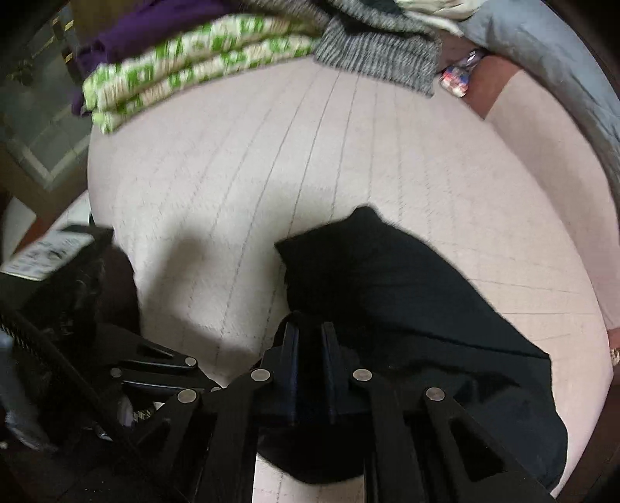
Which of the surface at column 252, row 443 or the surface at column 126, row 240 is the shorter distance from the camera?
=> The surface at column 252, row 443.
In this picture, how far from the camera is the surface at column 278, row 286? A rough figure will do.
=> 18 centimetres.
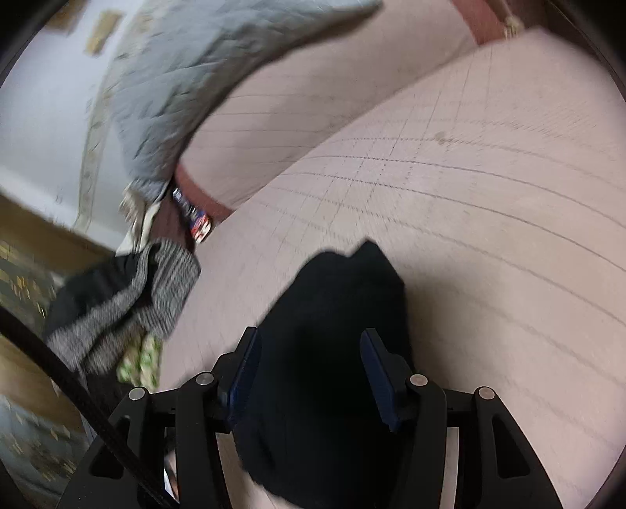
Which of the surface at column 465, row 360 or the surface at column 128, row 259 is the shorter distance from the camera?
=> The surface at column 465, row 360.
In this picture, how far from the camera is the surface at column 166, row 304? A rough figure will do.
=> 53 centimetres.
